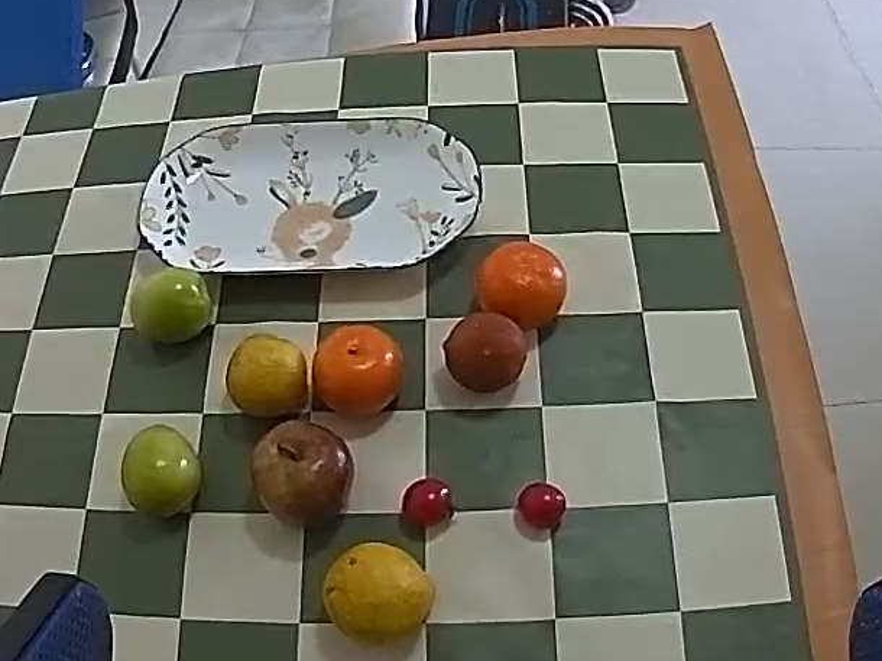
In this image, is the brownish apple near [302, 469] narrower than 0.084 m?
yes

I'd like to know the width of the yellow fruit near [375, 592]. A rough figure will do. Reply in plain English.
Close to 0.07 m.

What is the true 3D distance from the oval plate near [314, 213] to the brownish apple near [302, 469]? A rough figure will do. Reply in plain English.
Roughly 0.25 m.

